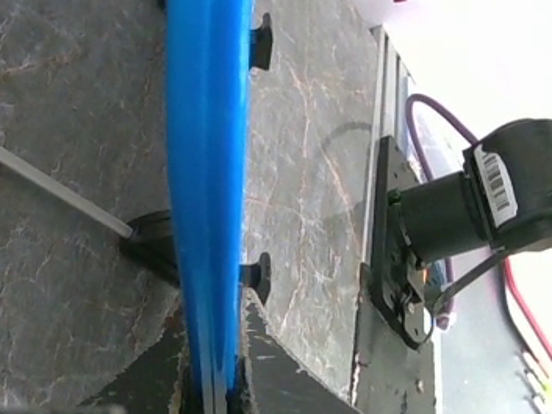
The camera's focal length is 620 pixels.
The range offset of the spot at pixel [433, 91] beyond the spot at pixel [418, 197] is 12 inches.
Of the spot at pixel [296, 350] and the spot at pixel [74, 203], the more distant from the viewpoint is the spot at pixel [296, 350].
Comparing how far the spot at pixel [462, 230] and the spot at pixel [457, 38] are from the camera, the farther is the spot at pixel [457, 38].
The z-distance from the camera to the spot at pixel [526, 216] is 17 inches.
